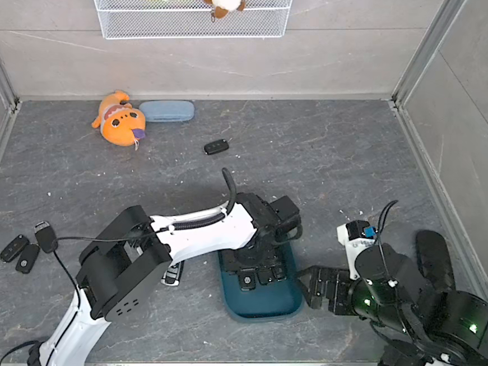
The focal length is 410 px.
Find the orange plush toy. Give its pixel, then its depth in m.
(121, 124), 1.064 m
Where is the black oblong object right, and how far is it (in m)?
(433, 255), 0.880 m
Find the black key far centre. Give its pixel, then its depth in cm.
(219, 146), 110.5 cm
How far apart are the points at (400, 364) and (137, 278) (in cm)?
47.6
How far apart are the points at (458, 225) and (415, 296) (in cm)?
63.1
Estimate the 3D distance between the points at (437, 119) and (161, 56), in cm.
77.8
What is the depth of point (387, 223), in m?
0.975
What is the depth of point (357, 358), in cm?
79.0
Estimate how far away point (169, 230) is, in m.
0.538
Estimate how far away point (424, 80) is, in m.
1.191
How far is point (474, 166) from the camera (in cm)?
98.8
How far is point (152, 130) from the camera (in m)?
1.159
